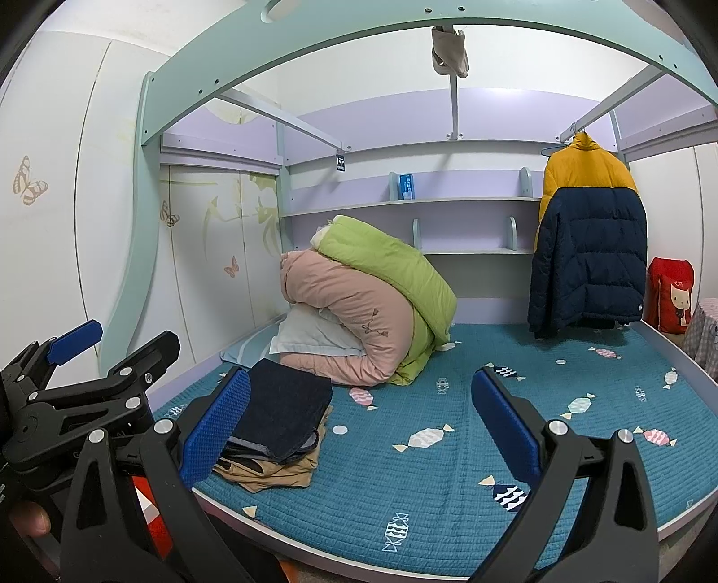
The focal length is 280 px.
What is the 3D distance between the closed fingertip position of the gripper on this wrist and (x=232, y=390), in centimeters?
6.1

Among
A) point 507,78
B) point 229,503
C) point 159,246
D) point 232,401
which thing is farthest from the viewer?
point 507,78

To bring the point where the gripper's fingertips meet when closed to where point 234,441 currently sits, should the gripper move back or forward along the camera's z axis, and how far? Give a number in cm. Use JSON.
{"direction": "forward", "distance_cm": 33.4}

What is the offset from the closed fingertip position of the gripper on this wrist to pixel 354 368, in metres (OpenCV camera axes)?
(-0.012, 0.205, 0.729)

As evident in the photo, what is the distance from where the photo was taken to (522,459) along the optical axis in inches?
2.57

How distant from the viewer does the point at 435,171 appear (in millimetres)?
1183

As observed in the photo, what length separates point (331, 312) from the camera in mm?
956

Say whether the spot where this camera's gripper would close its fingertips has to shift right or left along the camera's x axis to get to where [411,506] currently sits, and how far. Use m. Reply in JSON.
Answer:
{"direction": "right", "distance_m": 0.104}

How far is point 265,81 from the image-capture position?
1.199 meters

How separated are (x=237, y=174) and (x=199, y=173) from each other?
23.2cm

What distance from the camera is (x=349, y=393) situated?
2.799 feet

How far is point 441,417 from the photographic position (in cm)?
69.2

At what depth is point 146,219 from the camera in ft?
2.216

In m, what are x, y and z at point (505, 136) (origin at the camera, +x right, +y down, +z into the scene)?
(0.687, -0.728, 1.003)

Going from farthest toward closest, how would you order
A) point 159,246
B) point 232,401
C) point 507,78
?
point 507,78
point 159,246
point 232,401

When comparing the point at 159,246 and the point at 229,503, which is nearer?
the point at 229,503

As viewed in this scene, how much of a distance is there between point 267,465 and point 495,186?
1.336 meters

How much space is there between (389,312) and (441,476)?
511 mm

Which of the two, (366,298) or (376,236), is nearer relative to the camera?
(366,298)

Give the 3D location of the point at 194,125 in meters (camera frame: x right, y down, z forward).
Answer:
(-0.632, -0.646, 0.788)

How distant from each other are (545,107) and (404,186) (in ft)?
2.843

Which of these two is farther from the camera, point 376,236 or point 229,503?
point 376,236

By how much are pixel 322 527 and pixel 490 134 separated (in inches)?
59.59

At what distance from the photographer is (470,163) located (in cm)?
112.7

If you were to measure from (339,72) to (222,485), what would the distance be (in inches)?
71.75

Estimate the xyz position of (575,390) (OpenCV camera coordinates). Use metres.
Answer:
(0.701, 0.316, 0.644)

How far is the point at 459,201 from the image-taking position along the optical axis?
114.4 cm
